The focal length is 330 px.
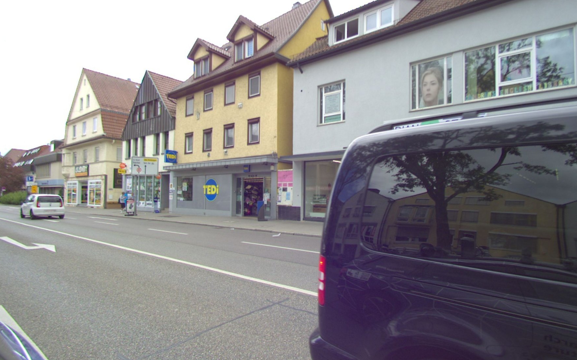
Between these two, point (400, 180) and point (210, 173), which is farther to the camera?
point (210, 173)

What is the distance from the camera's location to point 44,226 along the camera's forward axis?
14.8 meters

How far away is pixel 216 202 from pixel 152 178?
858 centimetres

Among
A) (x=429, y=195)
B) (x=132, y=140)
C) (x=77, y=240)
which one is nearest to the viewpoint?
(x=429, y=195)

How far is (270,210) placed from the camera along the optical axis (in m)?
18.1

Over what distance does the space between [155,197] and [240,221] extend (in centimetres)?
1214

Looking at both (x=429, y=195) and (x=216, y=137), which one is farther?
(x=216, y=137)

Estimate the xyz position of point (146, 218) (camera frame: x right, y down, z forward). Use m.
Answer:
(-9.54, 2.51, 21.72)

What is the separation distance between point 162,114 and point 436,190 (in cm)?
2664

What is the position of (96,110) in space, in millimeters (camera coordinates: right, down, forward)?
(-20655, -7303, 34674)

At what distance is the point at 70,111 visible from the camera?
39066mm

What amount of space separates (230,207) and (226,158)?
10.0 feet

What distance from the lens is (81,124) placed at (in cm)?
3721

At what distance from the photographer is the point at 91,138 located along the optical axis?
35133 millimetres

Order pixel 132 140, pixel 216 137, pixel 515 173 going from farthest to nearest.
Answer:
1. pixel 132 140
2. pixel 216 137
3. pixel 515 173

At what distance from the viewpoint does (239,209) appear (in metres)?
20.3

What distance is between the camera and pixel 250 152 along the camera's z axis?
1910cm

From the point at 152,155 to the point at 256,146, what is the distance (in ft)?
39.4

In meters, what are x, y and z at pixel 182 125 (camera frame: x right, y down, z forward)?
(-7.88, -3.90, 24.07)

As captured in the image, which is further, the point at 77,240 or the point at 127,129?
the point at 127,129

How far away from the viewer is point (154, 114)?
1048 inches

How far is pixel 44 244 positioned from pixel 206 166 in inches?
469

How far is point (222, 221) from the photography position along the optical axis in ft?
57.4
